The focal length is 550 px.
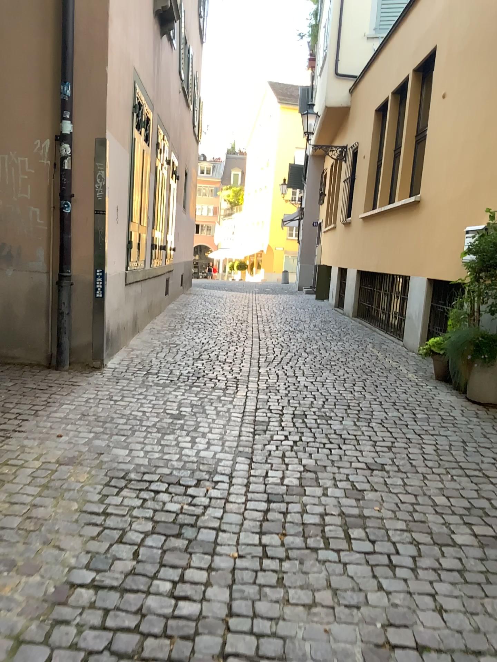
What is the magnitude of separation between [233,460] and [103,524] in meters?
1.01

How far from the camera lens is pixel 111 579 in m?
2.00

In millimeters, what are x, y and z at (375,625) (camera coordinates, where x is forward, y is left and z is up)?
(1838, -425, -1006)

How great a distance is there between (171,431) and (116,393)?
903mm

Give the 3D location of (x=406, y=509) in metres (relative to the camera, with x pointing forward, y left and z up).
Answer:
(2.72, -0.78, -0.92)

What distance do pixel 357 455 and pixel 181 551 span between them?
1.52 metres

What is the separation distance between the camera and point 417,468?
326 cm

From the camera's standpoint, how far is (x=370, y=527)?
252 cm

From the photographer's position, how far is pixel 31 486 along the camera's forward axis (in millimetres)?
2691

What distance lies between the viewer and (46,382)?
446 centimetres

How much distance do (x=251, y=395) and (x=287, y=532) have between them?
217 centimetres

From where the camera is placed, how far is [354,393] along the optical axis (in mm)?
4836

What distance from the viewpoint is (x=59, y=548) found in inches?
85.6

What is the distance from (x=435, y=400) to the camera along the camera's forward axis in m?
4.80

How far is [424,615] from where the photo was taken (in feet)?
6.27

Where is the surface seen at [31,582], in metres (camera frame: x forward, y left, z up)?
(1.96, 0.77, -0.92)

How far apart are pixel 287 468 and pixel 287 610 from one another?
129cm
